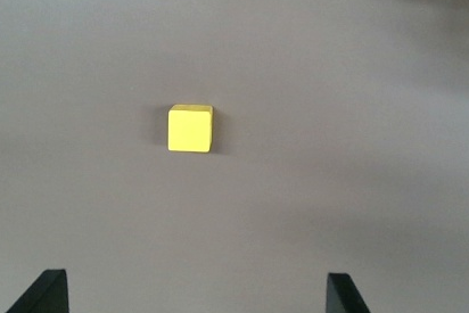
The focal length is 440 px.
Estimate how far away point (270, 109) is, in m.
0.56
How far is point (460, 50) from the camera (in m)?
0.54
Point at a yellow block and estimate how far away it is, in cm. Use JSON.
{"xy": [190, 121], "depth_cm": 51.8}
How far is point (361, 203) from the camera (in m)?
0.58
